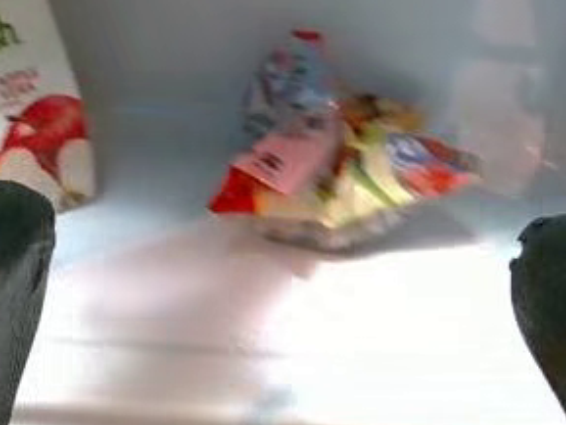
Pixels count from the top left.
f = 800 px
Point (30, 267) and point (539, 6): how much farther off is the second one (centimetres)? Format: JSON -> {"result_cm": 29.2}
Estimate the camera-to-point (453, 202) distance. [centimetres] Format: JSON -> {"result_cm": 37.3}
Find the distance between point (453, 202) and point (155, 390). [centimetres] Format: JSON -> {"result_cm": 17.3}
